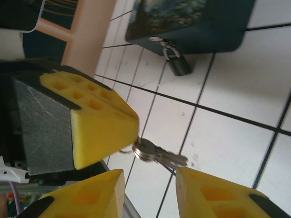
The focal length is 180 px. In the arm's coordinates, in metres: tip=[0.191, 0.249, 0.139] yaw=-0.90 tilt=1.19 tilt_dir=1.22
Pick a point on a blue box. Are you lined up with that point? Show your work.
Blue box: pixel (200, 27)
Spot straight below the gripper: (262, 183)
Offset right in the image ≈ 0.013 m (measured parallel to the ground, though from here the point appears left of the landing spot)
Offset up in the image ≈ 0.139 m
Image right, in the arm's axes = (cos(yaw), sin(yaw)) = (cos(-0.90), sin(-0.90)) = (0.622, -0.783)
Image up, in the arm's axes = (-sin(yaw), cos(yaw)) = (0.783, 0.622)
Move = offset right × image right + offset up × image up = 0.013 × (0.622, -0.783) + 0.139 × (0.783, 0.622) = (0.117, 0.076) m
Target = tip + move = (0.191, 0.249) + (0.117, 0.076) = (0.308, 0.325) m
Distance to move = √(0.117² + 0.076²) = 0.140 m
Lined up (within 0.02 m)? 0.140 ≥ 0.02, so no
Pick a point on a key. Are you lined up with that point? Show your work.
Key: pixel (160, 154)
Spot straight below the gripper: (262, 183)
Offset right in the image ≈ -0.007 m
Offset up in the image ≈ 0.016 m
Image right, in the arm's axes = (cos(yaw), sin(yaw)) = (cos(-0.90), sin(-0.90)) = (0.622, -0.783)
Image up, in the arm's axes = (-sin(yaw), cos(yaw)) = (0.783, 0.622)
Move = offset right × image right + offset up × image up = -0.007 × (0.622, -0.783) + 0.016 × (0.783, 0.622) = (0.008, 0.015) m
Target = tip + move = (0.191, 0.249) + (0.008, 0.015) = (0.199, 0.264) m
Distance to move = √(0.008² + 0.015²) = 0.017 m
Lined up (within 0.02 m)? 0.017 < 0.02, so yes
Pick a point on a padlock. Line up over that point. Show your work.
Padlock: pixel (177, 64)
Spot straight below the gripper: (262, 183)
Offset right in the image ≈ -0.057 m
Offset up in the image ≈ 0.161 m
Image right, in the arm's axes = (cos(yaw), sin(yaw)) = (cos(-0.90), sin(-0.90)) = (0.622, -0.783)
Image up, in the arm's axes = (-sin(yaw), cos(yaw)) = (0.783, 0.622)
Move = offset right × image right + offset up × image up = -0.057 × (0.622, -0.783) + 0.161 × (0.783, 0.622) = (0.091, 0.145) m
Target = tip + move = (0.191, 0.249) + (0.091, 0.145) = (0.282, 0.394) m
Distance to move = √(0.091² + 0.145²) = 0.171 m
Lined up already (within 0.02 m)? 0.171 ≥ 0.02, so no
